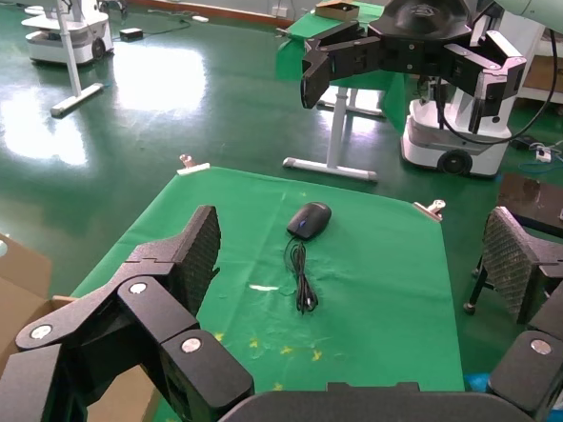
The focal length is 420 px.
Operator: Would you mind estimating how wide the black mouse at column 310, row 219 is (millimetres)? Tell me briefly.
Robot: The black mouse at column 310, row 219 measures 62 mm across.
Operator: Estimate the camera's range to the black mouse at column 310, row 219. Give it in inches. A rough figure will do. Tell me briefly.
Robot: The camera sees the black mouse at column 310, row 219 at a depth of 30 in.
